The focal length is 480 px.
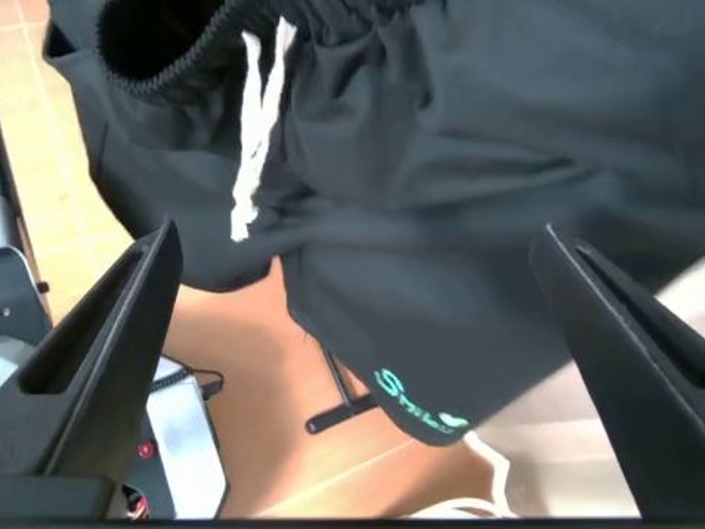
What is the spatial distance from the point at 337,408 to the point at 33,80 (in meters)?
1.333

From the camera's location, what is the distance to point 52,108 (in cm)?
136.5

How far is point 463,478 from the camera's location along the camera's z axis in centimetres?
124.2

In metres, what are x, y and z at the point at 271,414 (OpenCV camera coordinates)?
(-0.207, 0.378, 1.189)

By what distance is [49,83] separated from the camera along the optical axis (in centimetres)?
138.8

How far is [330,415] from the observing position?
121.6cm

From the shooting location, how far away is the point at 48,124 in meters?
1.344

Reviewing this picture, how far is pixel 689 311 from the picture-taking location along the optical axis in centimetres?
71.2

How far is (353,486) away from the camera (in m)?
1.173

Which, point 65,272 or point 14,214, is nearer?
point 14,214

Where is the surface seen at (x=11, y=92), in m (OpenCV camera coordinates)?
(-1.026, -0.518, 1.351)

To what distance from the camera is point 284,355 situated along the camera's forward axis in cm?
125.1

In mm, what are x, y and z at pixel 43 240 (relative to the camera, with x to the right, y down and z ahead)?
(-829, -65, 1217)

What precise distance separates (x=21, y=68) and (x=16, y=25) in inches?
6.96

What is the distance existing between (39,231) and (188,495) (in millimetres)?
827

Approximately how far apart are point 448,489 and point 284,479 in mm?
418

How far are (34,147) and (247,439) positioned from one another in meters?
1.026

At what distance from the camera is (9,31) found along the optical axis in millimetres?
1426

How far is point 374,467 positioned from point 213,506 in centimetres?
45.2

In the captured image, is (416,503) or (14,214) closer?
(14,214)
